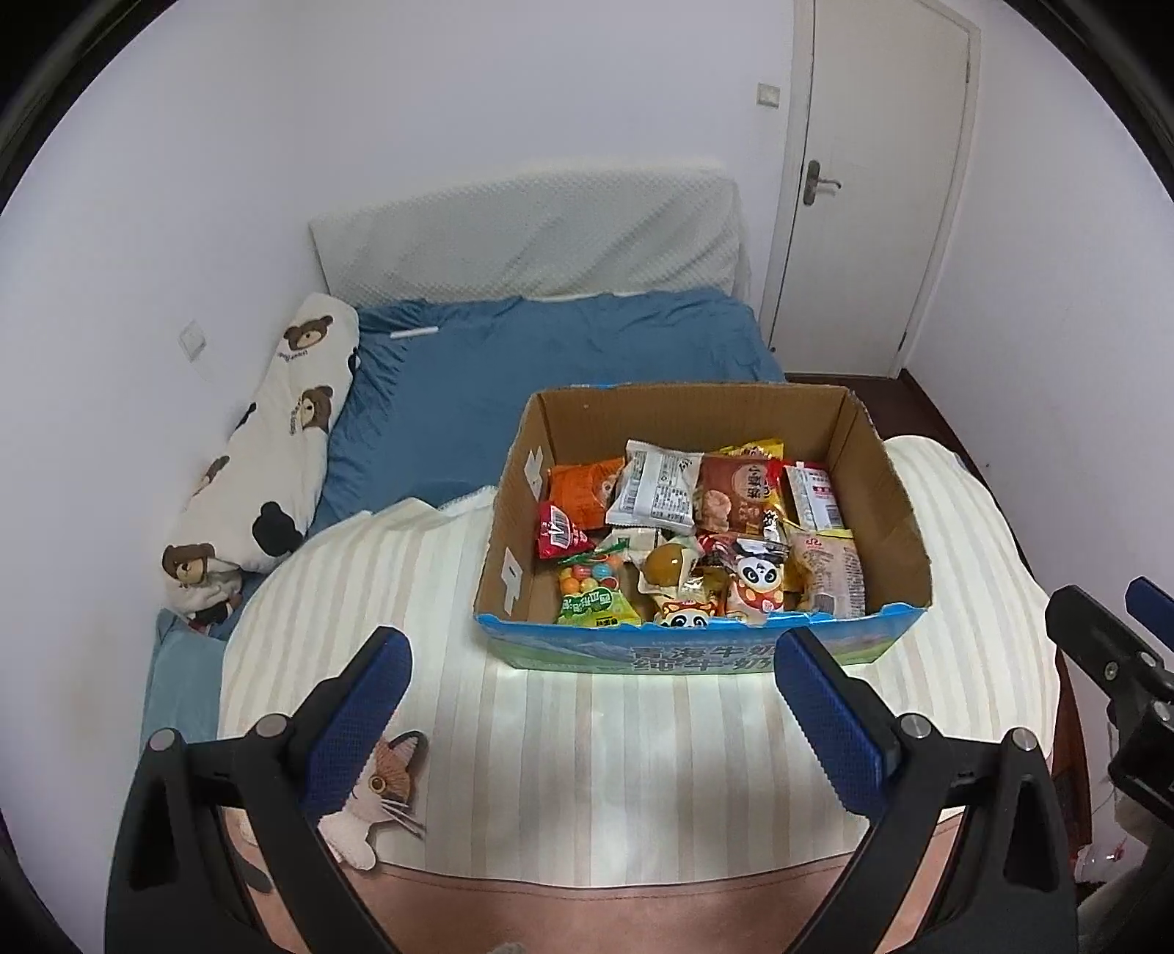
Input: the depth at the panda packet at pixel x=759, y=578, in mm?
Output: 331
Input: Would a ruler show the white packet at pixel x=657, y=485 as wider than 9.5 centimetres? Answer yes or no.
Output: no
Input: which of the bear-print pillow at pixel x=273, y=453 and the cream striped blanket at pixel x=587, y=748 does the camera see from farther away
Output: bear-print pillow
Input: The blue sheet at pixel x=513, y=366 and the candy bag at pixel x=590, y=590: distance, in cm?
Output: 92.2
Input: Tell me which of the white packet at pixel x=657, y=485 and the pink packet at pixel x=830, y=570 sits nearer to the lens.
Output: pink packet
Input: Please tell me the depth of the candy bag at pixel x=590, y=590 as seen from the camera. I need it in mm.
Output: 364
